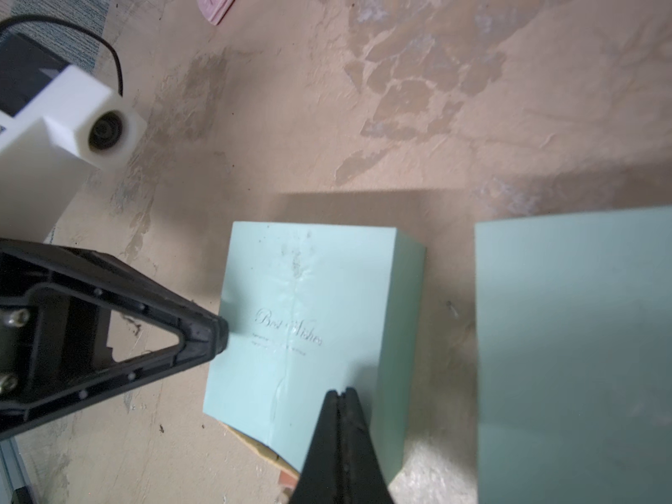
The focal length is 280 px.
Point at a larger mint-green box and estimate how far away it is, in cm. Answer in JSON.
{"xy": [322, 287], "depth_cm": 12.0}
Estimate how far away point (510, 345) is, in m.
0.08
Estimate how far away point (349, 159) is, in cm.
16.2
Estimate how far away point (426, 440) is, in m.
0.12
